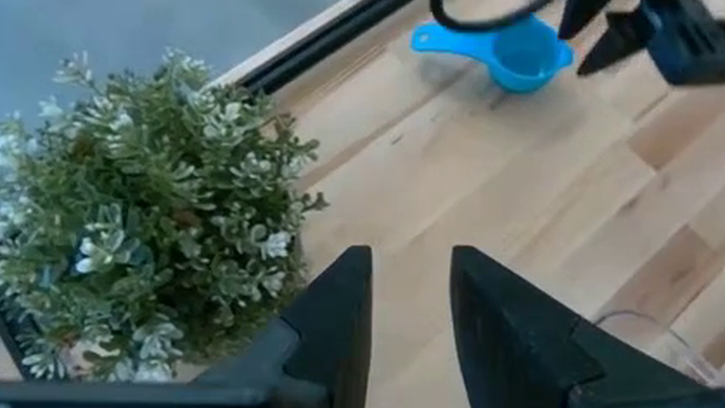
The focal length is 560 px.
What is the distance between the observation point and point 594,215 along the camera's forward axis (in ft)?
1.527

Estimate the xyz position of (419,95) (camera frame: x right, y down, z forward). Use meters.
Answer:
(0.052, -0.098, 0.505)

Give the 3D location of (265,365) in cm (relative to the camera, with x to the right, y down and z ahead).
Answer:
(-1.1, 1.8, 6.3)

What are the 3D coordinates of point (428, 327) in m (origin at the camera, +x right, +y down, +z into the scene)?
(0.050, 0.094, 0.431)

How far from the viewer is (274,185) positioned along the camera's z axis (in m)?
0.272

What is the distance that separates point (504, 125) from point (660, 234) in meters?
0.156

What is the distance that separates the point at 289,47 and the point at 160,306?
12.18 inches

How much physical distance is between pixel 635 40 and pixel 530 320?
0.323 m

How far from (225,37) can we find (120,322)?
1.439 metres

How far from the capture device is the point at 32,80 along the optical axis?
1.504 meters

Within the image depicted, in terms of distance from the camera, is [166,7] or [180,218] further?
[166,7]

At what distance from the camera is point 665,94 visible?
50.9cm

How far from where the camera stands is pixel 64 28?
1568 millimetres

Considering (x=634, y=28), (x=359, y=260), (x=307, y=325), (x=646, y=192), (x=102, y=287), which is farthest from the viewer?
(x=646, y=192)

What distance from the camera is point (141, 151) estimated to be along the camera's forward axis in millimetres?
239

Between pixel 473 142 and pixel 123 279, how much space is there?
13.03 inches

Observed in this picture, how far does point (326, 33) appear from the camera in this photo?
0.513 metres

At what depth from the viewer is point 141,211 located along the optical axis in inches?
9.54

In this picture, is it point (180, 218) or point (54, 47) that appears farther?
point (54, 47)

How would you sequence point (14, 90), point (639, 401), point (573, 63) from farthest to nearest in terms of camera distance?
point (14, 90)
point (573, 63)
point (639, 401)

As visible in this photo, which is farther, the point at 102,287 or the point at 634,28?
the point at 634,28

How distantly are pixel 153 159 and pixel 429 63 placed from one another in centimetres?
33.8

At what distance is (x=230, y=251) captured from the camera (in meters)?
0.266
